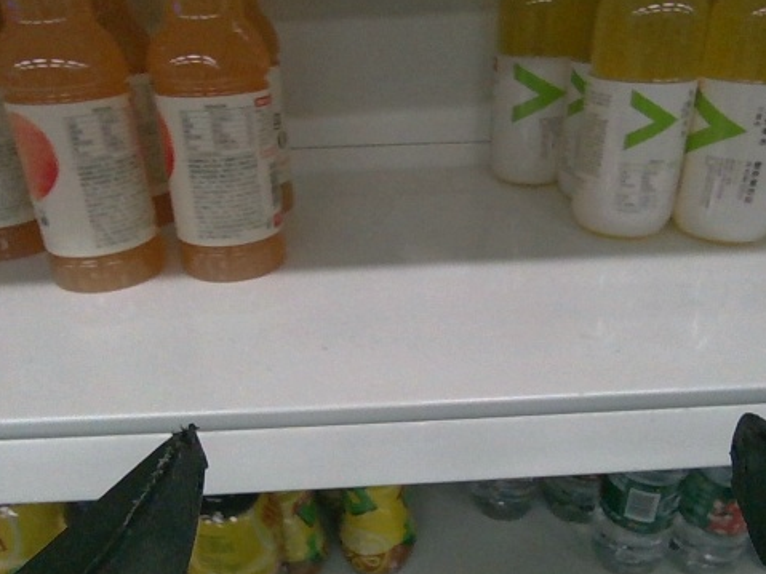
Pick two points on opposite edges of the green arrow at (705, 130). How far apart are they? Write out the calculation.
Physical size ~ 3.0 cm
Opposite edges: (688, 152), (722, 112)
Apparent size = sqrt((722 - 688)**2 + (152 - 112)**2) = 52 px
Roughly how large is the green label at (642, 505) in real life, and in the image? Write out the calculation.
Physical size ~ 5.6 cm
Opposite edges: (601, 498), (675, 511)
Apparent size = sqrt((675 - 601)**2 + (511 - 498)**2) = 75 px
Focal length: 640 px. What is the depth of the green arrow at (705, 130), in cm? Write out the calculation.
Distance from the camera = focal length * physical size / apparent size = 640 * 3.0 / 52 = 36.9 cm
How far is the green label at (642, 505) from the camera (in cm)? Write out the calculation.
Distance from the camera = focal length * physical size / apparent size = 640 * 5.6 / 75 = 47.8 cm
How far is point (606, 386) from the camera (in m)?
0.281
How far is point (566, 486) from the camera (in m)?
0.577
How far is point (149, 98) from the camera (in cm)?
34.8
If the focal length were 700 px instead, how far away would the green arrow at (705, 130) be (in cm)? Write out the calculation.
Distance from the camera = focal length * physical size / apparent size = 700 * 3.0 / 52 = 40.4 cm
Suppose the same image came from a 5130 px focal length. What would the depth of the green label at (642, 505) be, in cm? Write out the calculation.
Distance from the camera = focal length * physical size / apparent size = 5130 * 5.6 / 75 = 383.0 cm
